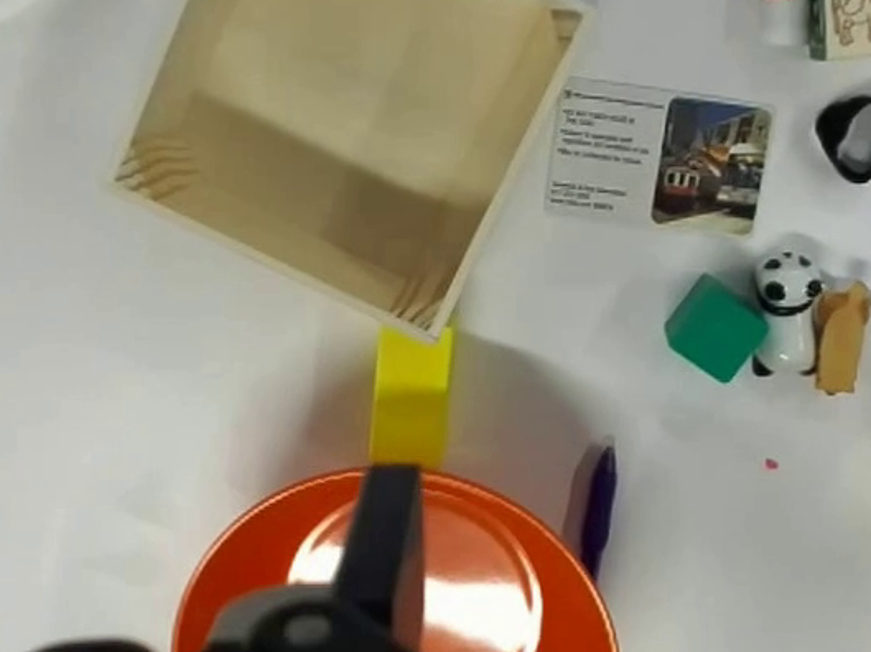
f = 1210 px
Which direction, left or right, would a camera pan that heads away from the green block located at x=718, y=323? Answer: Left
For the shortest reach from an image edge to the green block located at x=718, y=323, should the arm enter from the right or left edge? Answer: Right
